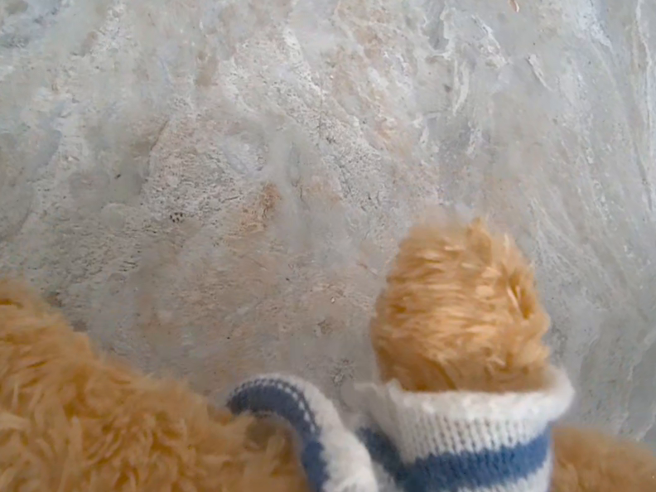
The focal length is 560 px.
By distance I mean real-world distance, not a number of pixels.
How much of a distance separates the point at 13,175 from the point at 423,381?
17.5 centimetres

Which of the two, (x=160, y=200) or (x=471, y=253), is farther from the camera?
(x=160, y=200)

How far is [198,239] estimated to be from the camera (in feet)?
0.788

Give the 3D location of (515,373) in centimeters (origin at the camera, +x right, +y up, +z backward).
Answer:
(4.1, -2.7, -12.4)

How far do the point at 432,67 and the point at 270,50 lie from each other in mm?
102

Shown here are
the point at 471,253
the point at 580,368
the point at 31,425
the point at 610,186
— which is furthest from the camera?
the point at 610,186

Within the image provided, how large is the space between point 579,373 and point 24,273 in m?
0.307

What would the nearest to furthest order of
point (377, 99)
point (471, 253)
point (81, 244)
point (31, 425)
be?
point (31, 425), point (471, 253), point (81, 244), point (377, 99)

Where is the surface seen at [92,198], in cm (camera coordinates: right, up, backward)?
(-9.7, 1.8, -22.1)

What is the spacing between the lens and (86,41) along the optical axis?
0.760 ft

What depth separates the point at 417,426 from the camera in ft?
0.363

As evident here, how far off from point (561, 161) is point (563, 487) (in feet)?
0.812

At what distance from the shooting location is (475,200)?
0.326 meters

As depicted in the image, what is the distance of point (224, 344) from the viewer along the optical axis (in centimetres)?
23.8

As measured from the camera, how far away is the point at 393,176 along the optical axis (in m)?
0.300

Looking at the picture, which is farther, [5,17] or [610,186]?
[610,186]

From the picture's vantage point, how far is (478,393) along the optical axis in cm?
11.4

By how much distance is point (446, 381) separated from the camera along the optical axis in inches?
4.79

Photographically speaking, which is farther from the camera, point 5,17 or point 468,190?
point 468,190

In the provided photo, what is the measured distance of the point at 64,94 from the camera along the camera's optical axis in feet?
0.733

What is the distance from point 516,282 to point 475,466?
46 mm

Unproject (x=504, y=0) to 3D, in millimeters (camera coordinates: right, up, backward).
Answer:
(110, 144, -368)

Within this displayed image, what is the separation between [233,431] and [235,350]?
119 mm
